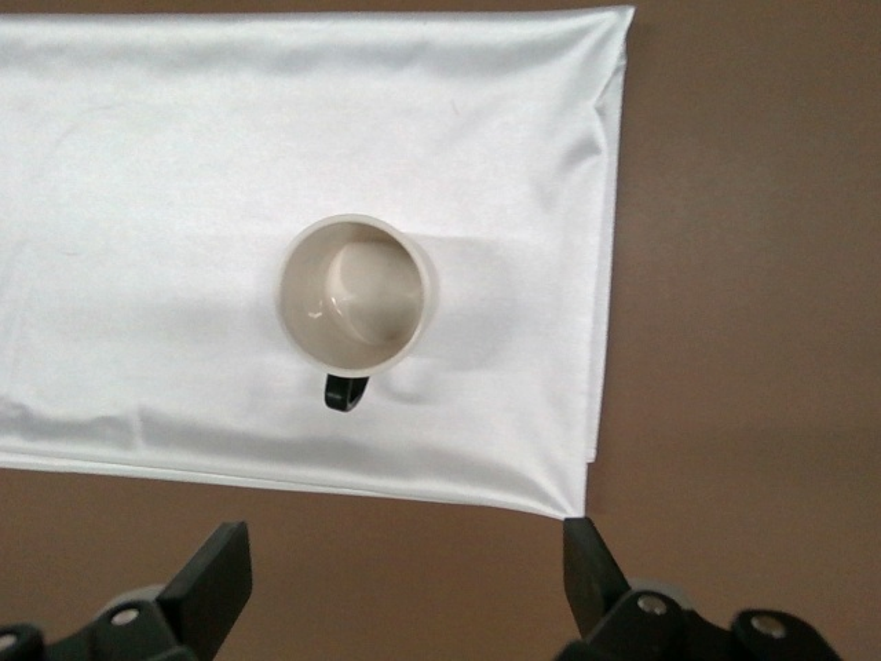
1. Which image half, left or right, should the arm drop a lid in so it is on the other side from the part of the cloth at (172, 145)?
right
2. To get the cloth at (172, 145) out of the picture by the shortest sideways route, do I slide it right or left?
left
